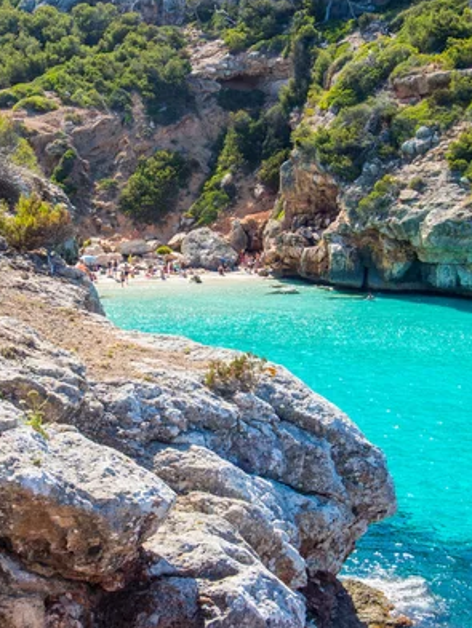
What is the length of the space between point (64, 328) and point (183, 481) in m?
3.10

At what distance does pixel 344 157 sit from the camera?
4454cm

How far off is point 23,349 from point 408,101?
41.4 metres

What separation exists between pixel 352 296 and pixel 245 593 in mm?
35907

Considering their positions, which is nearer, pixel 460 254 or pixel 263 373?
pixel 263 373

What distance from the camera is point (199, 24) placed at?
66283 millimetres

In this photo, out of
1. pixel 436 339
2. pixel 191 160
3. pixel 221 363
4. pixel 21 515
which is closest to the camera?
pixel 21 515

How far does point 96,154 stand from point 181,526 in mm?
54746

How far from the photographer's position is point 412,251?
41359 millimetres

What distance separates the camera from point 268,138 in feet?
185

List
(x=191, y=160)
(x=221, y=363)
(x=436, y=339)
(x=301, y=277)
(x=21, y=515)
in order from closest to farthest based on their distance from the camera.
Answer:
(x=21, y=515), (x=221, y=363), (x=436, y=339), (x=301, y=277), (x=191, y=160)

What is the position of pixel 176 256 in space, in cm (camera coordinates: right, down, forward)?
(-366, -356, 5267)

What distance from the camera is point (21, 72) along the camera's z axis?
206ft

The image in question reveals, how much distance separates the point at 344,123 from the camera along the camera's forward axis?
45786 mm

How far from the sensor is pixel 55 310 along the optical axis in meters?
10.2

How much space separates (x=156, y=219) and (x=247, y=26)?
1675cm

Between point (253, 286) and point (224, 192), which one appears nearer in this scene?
point (253, 286)

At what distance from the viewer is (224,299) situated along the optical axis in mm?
39663

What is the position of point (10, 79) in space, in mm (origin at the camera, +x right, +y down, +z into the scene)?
(-16968, -17679, 62740)

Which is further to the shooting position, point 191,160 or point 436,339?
point 191,160

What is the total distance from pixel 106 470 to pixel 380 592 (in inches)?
333

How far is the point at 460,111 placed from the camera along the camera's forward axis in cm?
4270

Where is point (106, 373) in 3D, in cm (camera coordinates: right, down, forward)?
(-125, 57, 828)
